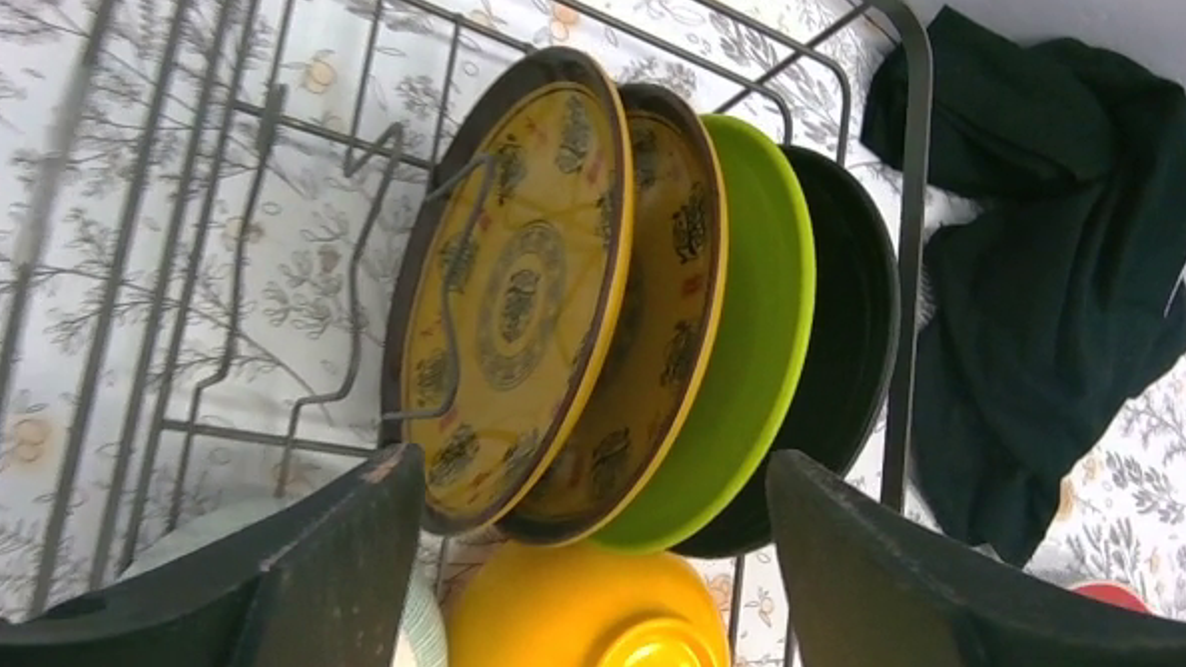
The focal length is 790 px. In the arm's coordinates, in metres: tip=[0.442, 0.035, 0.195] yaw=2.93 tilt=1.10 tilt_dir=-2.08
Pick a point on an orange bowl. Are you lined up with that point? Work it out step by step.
Orange bowl: pixel (588, 652)
Spot straight below the gripper: (449, 468)
Gap right in the picture ≈ 0.052 m
Gap up in the picture ≈ -0.057 m
Picture right, in the arm's axes = (cos(yaw), sin(yaw)) = (cos(2.93), sin(2.93)) = (-0.978, 0.210)
Picture up, in the arm's axes = (-sin(yaw), cos(yaw)) = (-0.210, -0.978)
Move = gap right * picture right + gap up * picture up = 0.052 * (-0.978, 0.210) + (-0.057) * (-0.210, -0.978) = (-0.039, 0.067) m
Target = tip + move = (0.442, 0.035) + (-0.039, 0.067) = (0.403, 0.102) m
Distance to move = sqrt((-0.039)^2 + 0.067^2) = 0.078 m
Lined up (within 0.02 m)? 0.078 >= 0.02, so no
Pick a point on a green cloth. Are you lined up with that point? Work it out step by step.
Green cloth: pixel (1063, 298)
Spot straight below the gripper: (449, 468)
Gap right in the picture ≈ 0.351 m
Gap up in the picture ≈ 0.097 m
Picture right, in the arm's axes = (cos(yaw), sin(yaw)) = (cos(2.93), sin(2.93)) = (-0.978, 0.210)
Picture up, in the arm's axes = (-sin(yaw), cos(yaw)) = (-0.210, -0.978)
Move = gap right * picture right + gap up * picture up = 0.351 * (-0.978, 0.210) + 0.097 * (-0.210, -0.978) = (-0.364, -0.021) m
Target = tip + move = (0.442, 0.035) + (-0.364, -0.021) = (0.078, 0.014) m
Distance to move = sqrt((-0.364)^2 + (-0.021)^2) = 0.365 m
Lined up (within 0.02 m)? 0.365 >= 0.02, so no
